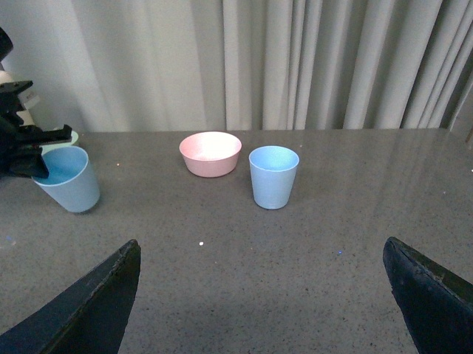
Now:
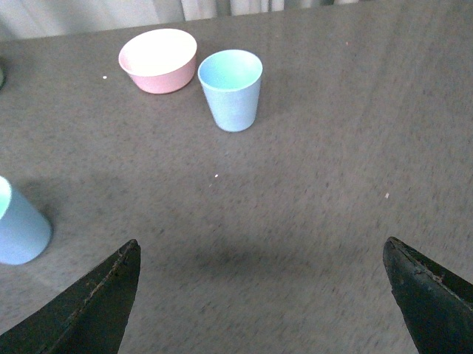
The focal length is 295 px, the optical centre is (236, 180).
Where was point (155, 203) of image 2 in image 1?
[203, 258]
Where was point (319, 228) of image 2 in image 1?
[351, 290]
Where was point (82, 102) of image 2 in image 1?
[141, 178]
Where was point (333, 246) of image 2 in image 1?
[366, 305]
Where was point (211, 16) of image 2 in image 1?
[247, 129]
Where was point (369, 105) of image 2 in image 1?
[381, 198]
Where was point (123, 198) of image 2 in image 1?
[174, 252]
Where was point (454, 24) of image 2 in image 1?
[440, 149]
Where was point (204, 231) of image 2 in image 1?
[247, 285]
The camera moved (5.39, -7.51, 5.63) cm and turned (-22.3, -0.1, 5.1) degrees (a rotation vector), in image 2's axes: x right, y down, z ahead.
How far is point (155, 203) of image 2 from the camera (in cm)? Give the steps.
In image 1: (203, 258)
Lens distortion: small
Without the rotation = (203, 258) rotated by (22.3, 0.1, -5.1) degrees = (206, 144)
Disparity in y = 144 - 203 = -59 px
Pixels from centre = 144 - 180 = -36 px
Depth = (focal length × move down - pixels from centre × move ahead) / disparity = (295 × (-7.51) - (-36) × 5.63) / (-59) = (-2215.45 - (-202.68)) / (-59) = -2012.77 / (-59) = 34.1 cm
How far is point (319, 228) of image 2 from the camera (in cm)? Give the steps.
In image 1: (351, 290)
Lens distortion: small
Without the rotation = (351, 290) rotated by (22.3, 0.1, -5.1) degrees = (349, 161)
Disparity in y = 161 - 228 = -67 px
Pixels from centre = 161 - 180 = -19 px
Depth = (focal length × move down - pixels from centre × move ahead) / disparity = (295 × (-7.51) - (-19) × 5.63) / (-67) = (-2215.45 - (-106.97)) / (-67) = -2108.48 / (-67) = 31.5 cm
